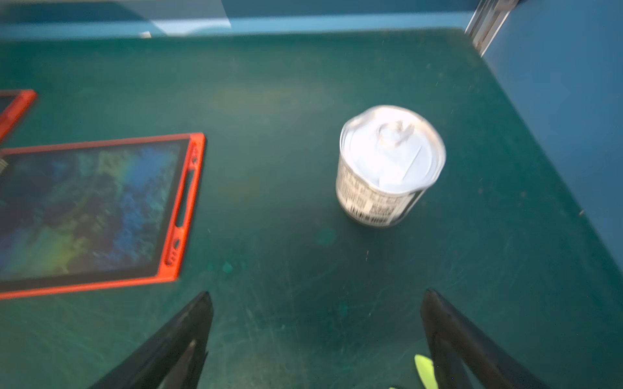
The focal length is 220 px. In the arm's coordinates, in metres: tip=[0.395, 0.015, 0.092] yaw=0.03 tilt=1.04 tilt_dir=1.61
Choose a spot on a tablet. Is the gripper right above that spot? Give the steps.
Tablet: at (98, 201)
Spot straight below the gripper: (314, 318)
Error right in the picture ≈ -0.210 m
Error up in the picture ≈ 0.089 m
Picture right, in the arm's axes = (cos(yaw), sin(yaw)) = (cos(0.03), sin(0.03)) = (1.000, 0.030)
Picture up, in the arm's axes = (-sin(yaw), cos(yaw)) = (-0.030, 1.000)
Move = error right × picture right + error up × picture up = -0.210 × (1.000, 0.030) + 0.089 × (-0.030, 1.000) = (-0.213, 0.083) m
Goal = tip + move = (0.395, 0.015) + (-0.213, 0.083) = (0.182, 0.098) m
Length of the move = √((-0.213)² + 0.083²) = 0.229 m
Lined up (within 0.02 m)? 0.229 ≥ 0.02, so no
